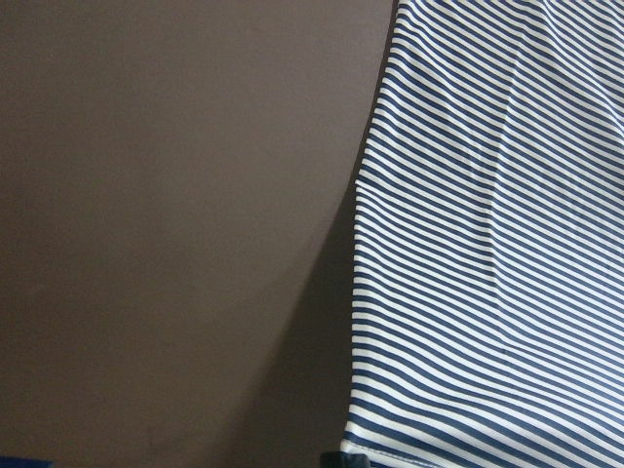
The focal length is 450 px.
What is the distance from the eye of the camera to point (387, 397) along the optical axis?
220 mm

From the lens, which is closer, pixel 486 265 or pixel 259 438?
pixel 259 438

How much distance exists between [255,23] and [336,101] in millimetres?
60

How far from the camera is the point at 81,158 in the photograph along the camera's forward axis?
0.708 feet

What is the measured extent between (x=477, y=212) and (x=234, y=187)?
0.507ft

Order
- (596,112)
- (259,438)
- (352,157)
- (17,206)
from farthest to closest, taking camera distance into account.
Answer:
(596,112), (352,157), (259,438), (17,206)

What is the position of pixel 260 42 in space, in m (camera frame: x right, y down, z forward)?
(-0.028, -0.105, 0.245)

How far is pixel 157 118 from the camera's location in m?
0.23

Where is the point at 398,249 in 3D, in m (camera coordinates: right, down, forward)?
(0.050, 0.007, 0.267)

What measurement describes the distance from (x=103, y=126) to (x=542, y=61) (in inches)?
11.00

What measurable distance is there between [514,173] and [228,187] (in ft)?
0.61

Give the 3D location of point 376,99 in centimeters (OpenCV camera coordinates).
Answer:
(3.7, -7.9, 26.3)

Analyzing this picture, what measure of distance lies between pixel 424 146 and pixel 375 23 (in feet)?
0.25

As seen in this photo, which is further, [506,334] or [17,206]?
[506,334]

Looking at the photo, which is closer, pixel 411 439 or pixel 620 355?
pixel 411 439

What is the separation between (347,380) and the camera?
9.70 inches

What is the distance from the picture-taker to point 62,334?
0.21m

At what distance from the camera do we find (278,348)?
23.7 centimetres

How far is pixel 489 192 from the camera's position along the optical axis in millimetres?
291

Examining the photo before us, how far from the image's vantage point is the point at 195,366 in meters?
0.23

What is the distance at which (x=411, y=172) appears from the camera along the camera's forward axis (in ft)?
0.89

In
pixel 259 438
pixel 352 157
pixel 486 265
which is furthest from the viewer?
pixel 486 265

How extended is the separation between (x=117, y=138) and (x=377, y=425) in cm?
18.4
